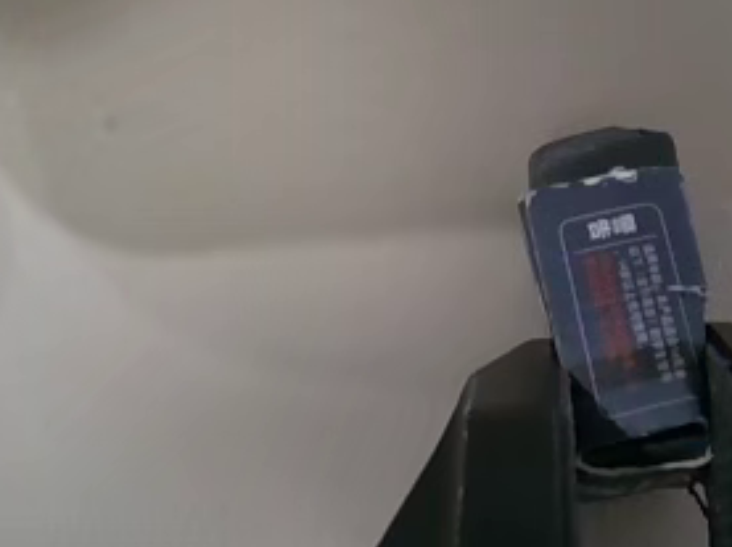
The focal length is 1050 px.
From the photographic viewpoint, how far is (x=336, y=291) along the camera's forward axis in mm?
105

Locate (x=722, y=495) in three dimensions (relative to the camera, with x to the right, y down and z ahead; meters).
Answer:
(0.028, 0.018, 0.079)

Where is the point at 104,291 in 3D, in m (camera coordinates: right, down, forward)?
(-0.025, 0.002, 0.106)

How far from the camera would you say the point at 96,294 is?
106mm

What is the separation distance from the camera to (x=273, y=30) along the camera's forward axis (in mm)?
115

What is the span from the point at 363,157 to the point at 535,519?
5.3 centimetres

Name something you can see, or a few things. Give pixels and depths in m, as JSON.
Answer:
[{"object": "printed label", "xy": [611, 286], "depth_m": 0.091}]

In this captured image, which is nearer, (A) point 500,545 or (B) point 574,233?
(A) point 500,545

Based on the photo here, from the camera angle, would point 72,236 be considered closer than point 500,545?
No

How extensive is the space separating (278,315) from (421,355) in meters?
0.01

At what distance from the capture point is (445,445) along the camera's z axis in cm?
7.5

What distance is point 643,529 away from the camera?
0.311ft

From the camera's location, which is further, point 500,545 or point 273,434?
point 273,434

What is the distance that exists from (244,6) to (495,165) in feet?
0.11

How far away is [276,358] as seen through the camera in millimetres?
102

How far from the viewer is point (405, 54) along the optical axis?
0.11 meters

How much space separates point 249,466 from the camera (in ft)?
0.32
